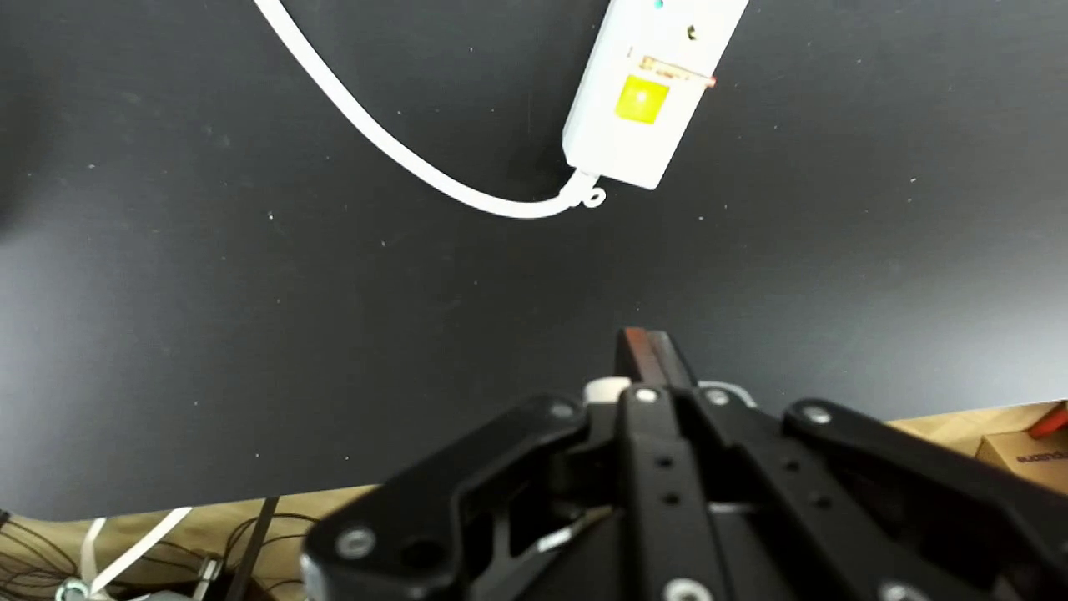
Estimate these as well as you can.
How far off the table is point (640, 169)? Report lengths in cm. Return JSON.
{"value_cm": 3.9}
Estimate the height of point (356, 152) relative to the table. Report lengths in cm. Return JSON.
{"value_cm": 0.0}
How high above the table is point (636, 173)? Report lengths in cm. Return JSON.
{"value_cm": 4.0}
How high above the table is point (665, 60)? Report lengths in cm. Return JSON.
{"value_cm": 3.8}
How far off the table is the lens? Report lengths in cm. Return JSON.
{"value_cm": 32.1}
